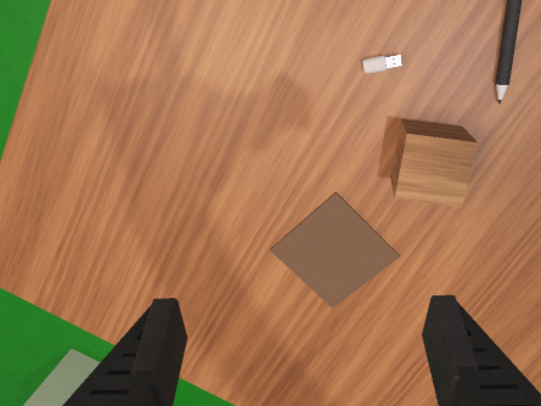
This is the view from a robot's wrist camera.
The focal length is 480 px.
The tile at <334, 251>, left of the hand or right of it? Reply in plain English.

To bring the tool in line with the tile at <334, 251>, nudge it right.

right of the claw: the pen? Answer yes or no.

Yes.

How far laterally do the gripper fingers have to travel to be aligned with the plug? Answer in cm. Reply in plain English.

The left-right offset of the plug with respect to the end effector is 6.0 centimetres right.

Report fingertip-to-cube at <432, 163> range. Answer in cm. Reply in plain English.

Distance from the fingertips to the cube at <432, 163>: 25.1 centimetres.

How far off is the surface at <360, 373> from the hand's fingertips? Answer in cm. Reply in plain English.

The surface at <360, 373> lies roughly 40.0 centimetres from the fingertips.

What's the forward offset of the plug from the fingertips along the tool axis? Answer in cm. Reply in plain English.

The along-axis distance from the fingertips to the plug works out to 27.5 centimetres.

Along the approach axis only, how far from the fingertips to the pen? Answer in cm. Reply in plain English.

The along-axis distance from the fingertips to the pen works out to 27.7 centimetres.

